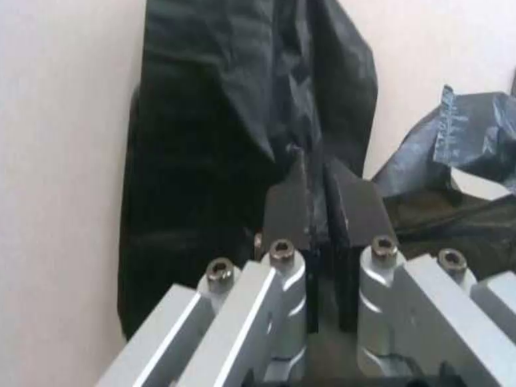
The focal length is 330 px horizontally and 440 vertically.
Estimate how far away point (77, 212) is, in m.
0.34
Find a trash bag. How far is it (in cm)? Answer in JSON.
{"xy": [259, 76], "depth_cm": 32.3}
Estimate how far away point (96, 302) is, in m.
0.36
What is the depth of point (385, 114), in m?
0.49
